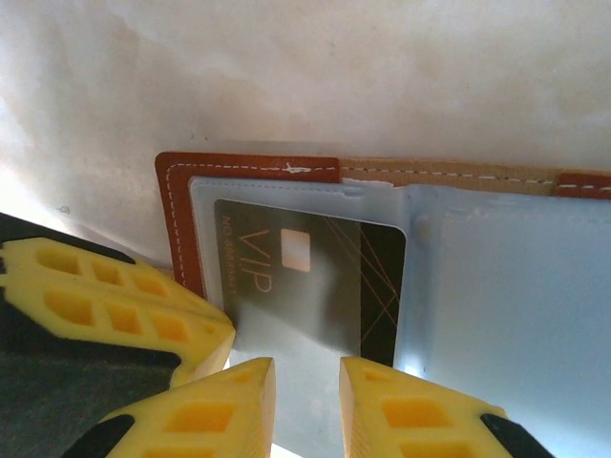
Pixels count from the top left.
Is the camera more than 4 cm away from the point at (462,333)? yes
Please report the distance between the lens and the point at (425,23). Somewhere near 7.6 cm.
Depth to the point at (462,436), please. Somewhere near 5.8 cm.
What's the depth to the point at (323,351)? Roughly 10.3 cm from the viewpoint.
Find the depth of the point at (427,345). It's about 8.8 cm away.
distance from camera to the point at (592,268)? Roughly 7.0 cm from the viewpoint.
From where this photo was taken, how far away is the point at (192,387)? That's 7.4 cm.
